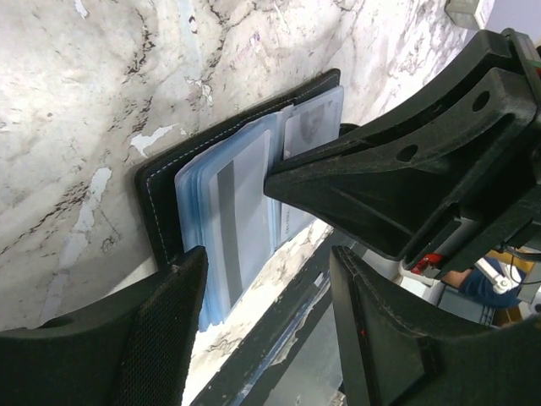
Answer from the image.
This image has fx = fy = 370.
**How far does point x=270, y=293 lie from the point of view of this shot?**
about 0.271 m

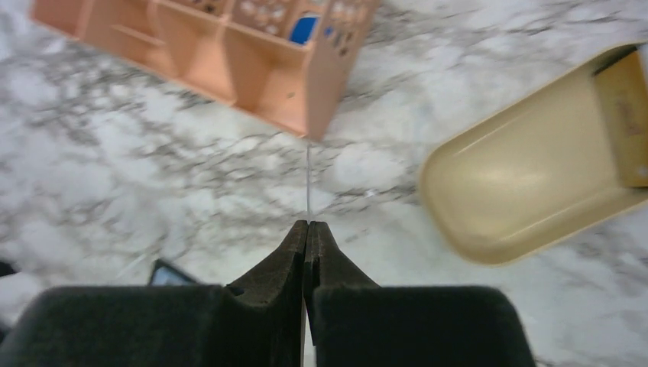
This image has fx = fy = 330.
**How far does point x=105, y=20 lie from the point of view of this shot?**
about 0.330 m

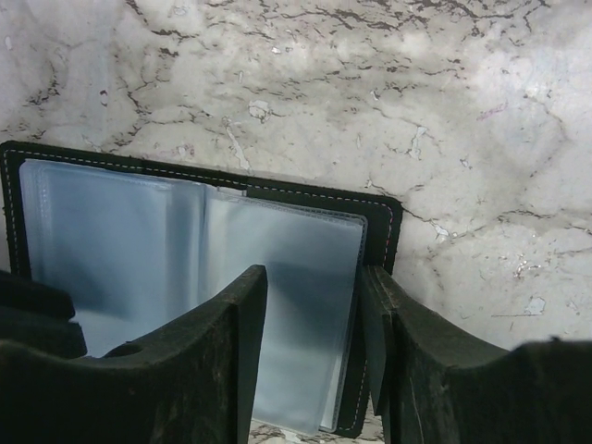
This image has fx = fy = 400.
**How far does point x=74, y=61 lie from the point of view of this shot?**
about 0.158 m

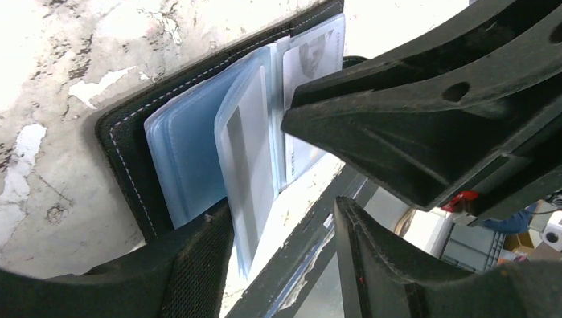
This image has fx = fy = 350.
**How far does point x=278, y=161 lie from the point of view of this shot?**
about 0.193 m

